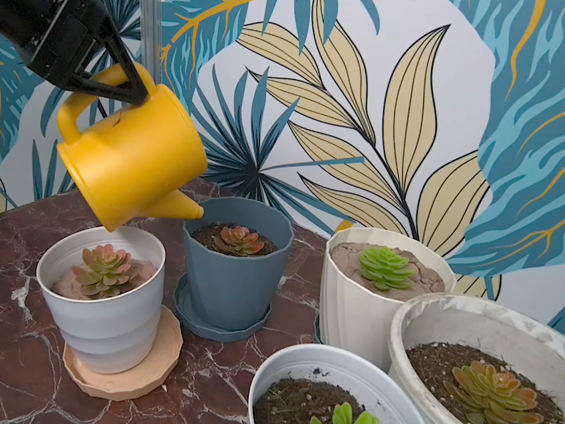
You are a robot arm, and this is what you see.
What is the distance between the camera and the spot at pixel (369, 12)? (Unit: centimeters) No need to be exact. 60
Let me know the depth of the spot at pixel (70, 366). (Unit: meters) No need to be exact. 0.36
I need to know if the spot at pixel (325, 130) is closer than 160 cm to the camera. Yep.
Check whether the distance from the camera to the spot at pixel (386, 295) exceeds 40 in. Nope.
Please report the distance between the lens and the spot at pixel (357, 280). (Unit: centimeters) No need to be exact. 43
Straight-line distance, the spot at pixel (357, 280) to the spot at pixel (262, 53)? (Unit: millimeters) 458
